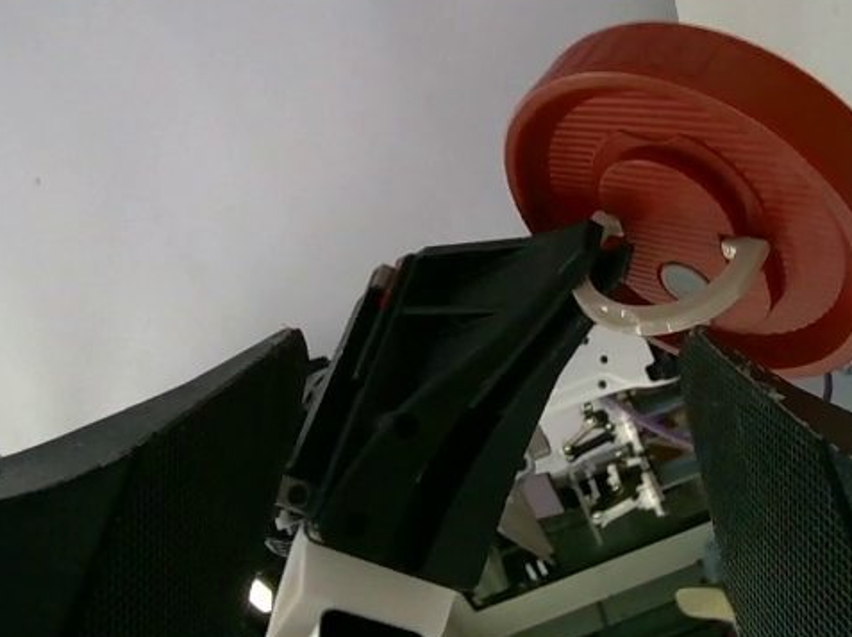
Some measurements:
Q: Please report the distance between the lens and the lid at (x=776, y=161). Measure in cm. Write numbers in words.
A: fifteen centimetres
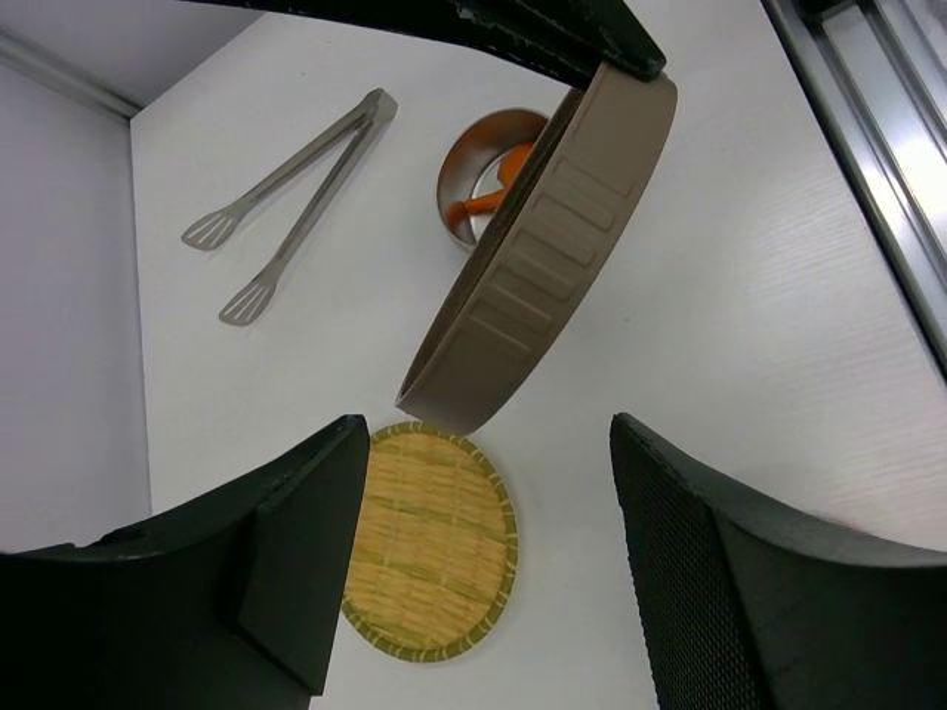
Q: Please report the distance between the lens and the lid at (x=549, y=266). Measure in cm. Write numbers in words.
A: eleven centimetres
